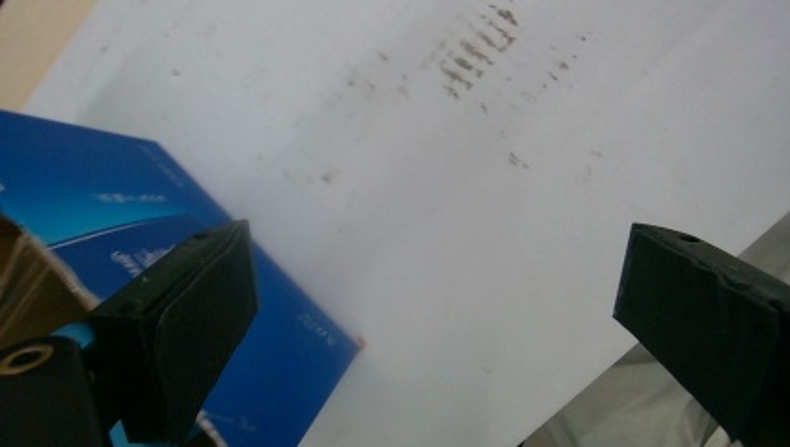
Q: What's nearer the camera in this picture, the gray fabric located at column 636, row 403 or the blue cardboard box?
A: blue cardboard box
